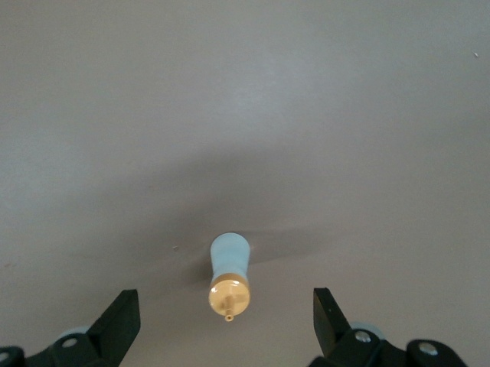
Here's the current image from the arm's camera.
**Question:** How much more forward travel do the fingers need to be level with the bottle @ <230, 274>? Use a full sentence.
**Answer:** Measured along the approach axis, the fingertips are short of the bottle @ <230, 274> by 221 millimeters.

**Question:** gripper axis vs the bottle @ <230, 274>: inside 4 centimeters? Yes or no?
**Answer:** no

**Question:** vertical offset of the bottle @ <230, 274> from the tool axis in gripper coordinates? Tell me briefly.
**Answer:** Go 86 millimeters down.

